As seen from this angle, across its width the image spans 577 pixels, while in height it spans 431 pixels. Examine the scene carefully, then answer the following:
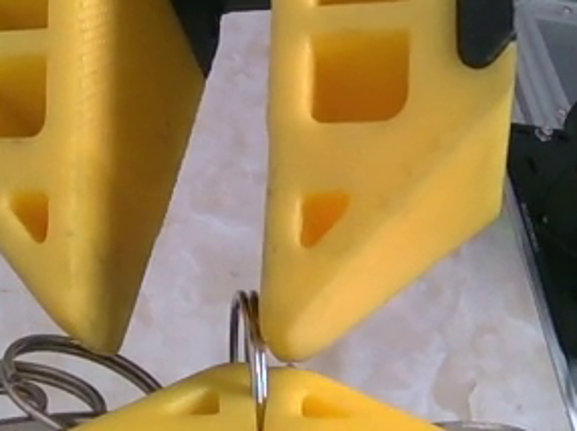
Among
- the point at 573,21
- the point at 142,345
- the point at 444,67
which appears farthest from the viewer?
the point at 573,21

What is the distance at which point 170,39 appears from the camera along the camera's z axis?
0.12 meters

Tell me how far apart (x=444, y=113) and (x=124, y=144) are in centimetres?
4.4

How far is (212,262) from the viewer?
508 millimetres

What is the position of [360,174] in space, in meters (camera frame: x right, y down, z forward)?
(0.007, -0.004, 0.083)

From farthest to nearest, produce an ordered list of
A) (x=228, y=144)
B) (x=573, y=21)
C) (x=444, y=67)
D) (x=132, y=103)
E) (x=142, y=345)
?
(x=573, y=21) > (x=228, y=144) > (x=142, y=345) > (x=132, y=103) > (x=444, y=67)

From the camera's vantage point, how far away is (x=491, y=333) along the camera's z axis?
0.53 meters

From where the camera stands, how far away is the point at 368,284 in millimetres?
89

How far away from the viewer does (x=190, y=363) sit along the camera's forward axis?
0.47 meters

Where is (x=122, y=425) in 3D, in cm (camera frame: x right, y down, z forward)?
(-1.6, 2.0, 7.8)

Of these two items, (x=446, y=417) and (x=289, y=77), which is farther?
(x=446, y=417)

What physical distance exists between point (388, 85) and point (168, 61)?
47 millimetres

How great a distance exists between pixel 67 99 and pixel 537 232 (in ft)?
1.75

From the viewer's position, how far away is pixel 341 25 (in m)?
0.08

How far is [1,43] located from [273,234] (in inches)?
1.61

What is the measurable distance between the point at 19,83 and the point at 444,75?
0.171 feet

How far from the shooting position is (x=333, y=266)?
84mm

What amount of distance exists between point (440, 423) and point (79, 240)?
1.333 feet

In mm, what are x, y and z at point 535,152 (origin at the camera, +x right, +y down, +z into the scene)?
(194, -51, 631)

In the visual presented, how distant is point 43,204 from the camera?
9.2 centimetres

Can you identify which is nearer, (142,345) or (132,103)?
(132,103)

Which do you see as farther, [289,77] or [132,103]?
[132,103]

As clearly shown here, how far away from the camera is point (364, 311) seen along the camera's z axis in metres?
0.09
